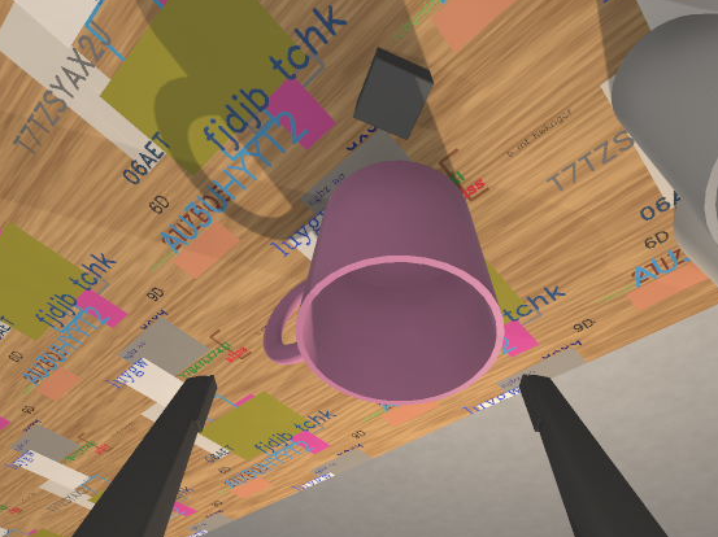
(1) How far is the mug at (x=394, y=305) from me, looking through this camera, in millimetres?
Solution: approx. 265 mm
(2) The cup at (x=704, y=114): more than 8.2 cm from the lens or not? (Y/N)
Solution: Y
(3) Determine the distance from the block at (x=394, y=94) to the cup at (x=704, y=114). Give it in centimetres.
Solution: approx. 11.0 cm
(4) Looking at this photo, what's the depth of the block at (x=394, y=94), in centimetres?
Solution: approx. 18.6 cm
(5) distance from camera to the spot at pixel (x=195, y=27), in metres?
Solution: approx. 0.200 m
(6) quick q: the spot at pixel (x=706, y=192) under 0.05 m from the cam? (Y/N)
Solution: N
